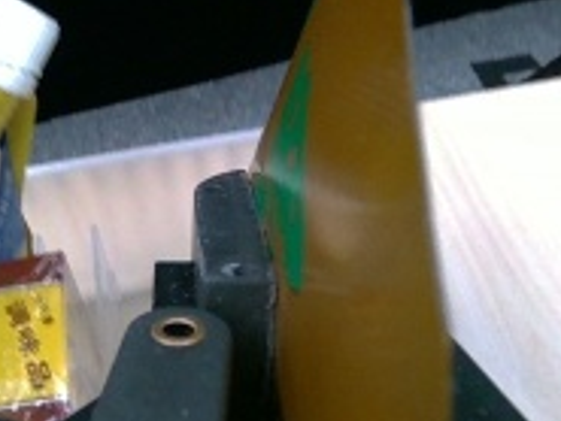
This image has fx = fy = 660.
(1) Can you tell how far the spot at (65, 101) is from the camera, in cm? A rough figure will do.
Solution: around 98 cm
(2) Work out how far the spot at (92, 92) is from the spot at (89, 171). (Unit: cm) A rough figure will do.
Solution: around 75 cm
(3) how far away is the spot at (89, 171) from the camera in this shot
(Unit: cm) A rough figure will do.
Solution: around 28 cm
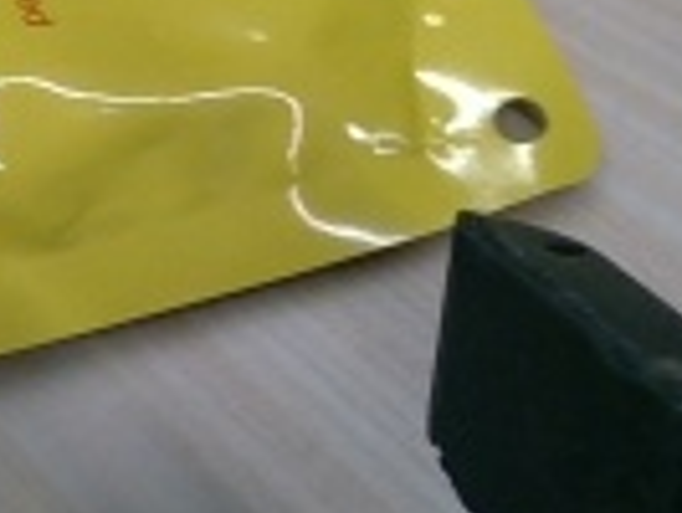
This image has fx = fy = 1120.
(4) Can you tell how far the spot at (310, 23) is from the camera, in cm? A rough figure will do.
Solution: around 16 cm
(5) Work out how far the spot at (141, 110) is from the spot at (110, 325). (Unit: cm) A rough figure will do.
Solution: around 3 cm
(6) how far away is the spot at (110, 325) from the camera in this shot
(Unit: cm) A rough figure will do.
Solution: around 14 cm
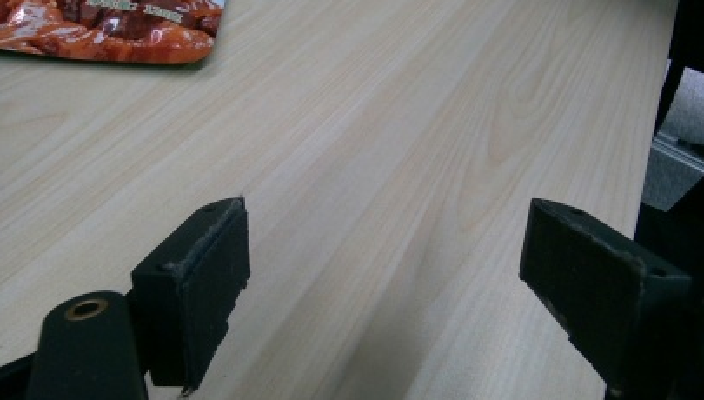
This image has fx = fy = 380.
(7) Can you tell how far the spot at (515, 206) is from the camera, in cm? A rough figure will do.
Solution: around 17 cm
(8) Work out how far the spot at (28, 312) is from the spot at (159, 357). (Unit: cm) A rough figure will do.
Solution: around 9 cm
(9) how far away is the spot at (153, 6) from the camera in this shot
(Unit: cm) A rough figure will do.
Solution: around 19 cm
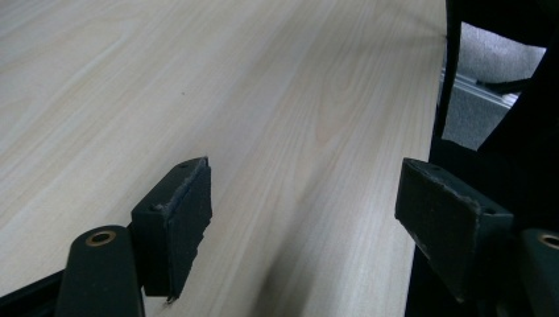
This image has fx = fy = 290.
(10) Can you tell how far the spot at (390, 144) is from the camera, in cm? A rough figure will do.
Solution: around 19 cm
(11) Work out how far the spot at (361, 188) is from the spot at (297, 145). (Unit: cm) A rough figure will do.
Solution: around 5 cm
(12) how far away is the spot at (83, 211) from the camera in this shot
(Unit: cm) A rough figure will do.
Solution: around 14 cm
